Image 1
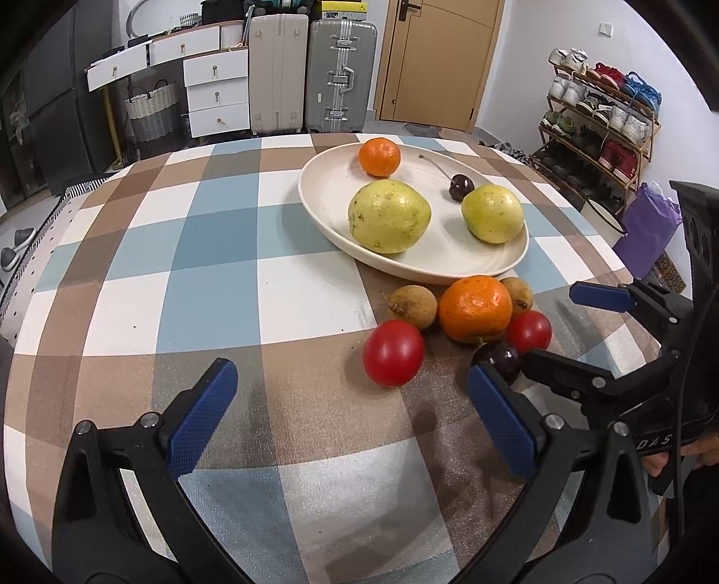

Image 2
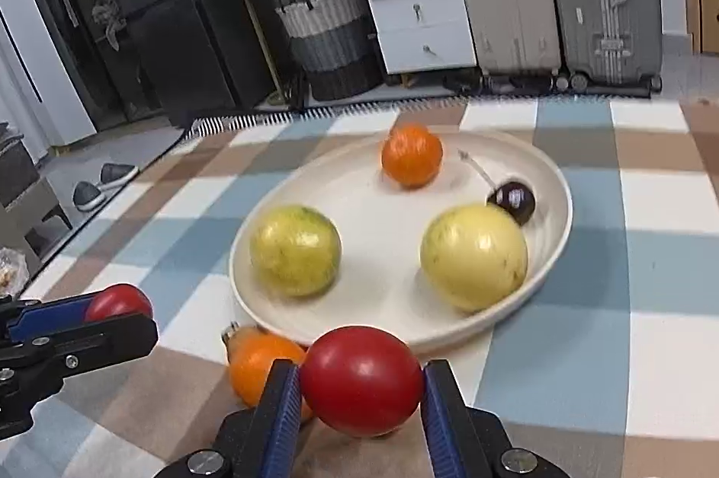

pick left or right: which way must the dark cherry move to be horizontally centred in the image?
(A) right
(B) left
B
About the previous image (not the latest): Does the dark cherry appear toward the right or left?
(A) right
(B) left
A
